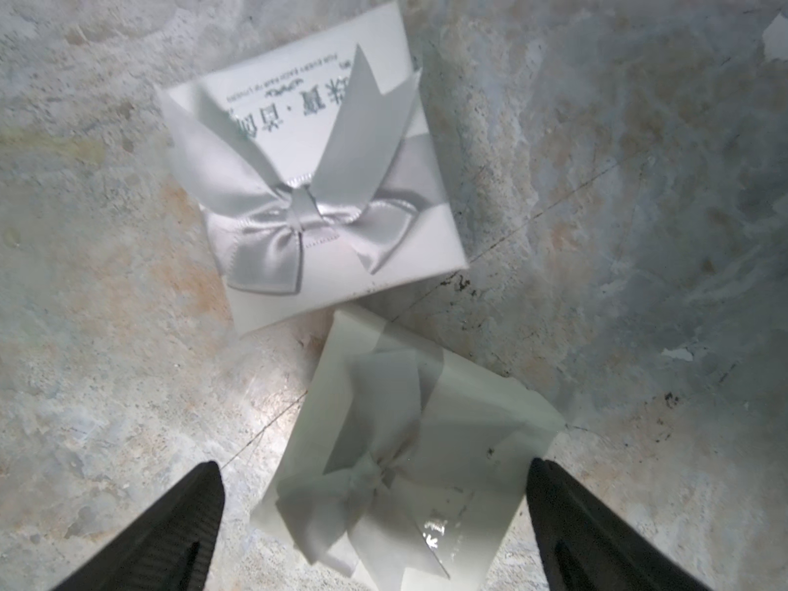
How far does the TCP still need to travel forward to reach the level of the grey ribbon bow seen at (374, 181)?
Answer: 1.3 inches
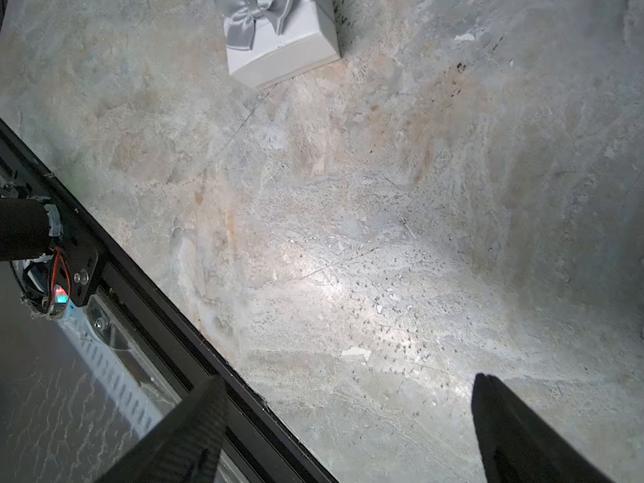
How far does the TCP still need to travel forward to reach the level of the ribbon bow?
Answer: 7.5 inches
